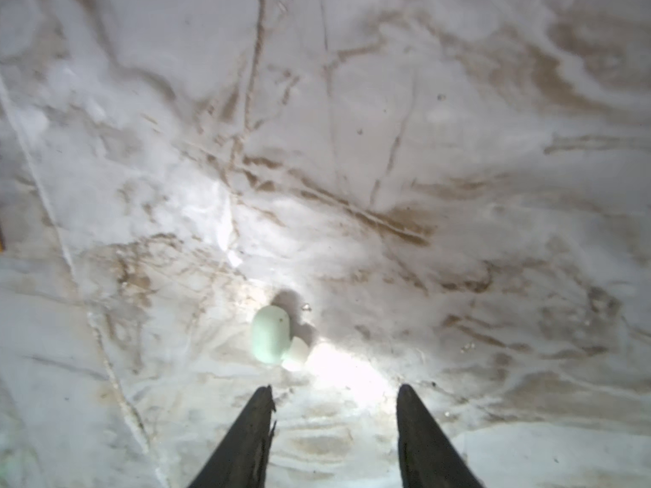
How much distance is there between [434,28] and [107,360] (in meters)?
0.204

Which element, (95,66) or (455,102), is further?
(95,66)

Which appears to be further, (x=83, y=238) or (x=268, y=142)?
(x=83, y=238)

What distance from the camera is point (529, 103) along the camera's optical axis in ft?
0.292

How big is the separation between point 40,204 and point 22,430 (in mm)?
136

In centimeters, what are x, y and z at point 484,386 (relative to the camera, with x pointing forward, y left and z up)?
(10.8, -6.1, -5.1)

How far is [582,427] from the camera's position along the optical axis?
3.99 inches

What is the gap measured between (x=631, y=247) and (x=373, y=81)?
10.0cm

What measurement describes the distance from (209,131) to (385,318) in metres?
0.101

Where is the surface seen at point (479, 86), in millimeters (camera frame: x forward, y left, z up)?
(92, -51, 49)

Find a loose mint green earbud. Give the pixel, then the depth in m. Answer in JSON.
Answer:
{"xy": [271, 335], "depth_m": 0.119}

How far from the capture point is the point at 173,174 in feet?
0.412

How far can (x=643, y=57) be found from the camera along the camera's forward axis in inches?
3.15

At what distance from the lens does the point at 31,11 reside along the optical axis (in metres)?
0.130

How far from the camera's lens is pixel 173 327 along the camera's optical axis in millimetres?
139

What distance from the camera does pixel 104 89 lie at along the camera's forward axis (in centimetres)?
12.7

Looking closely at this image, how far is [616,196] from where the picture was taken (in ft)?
0.287
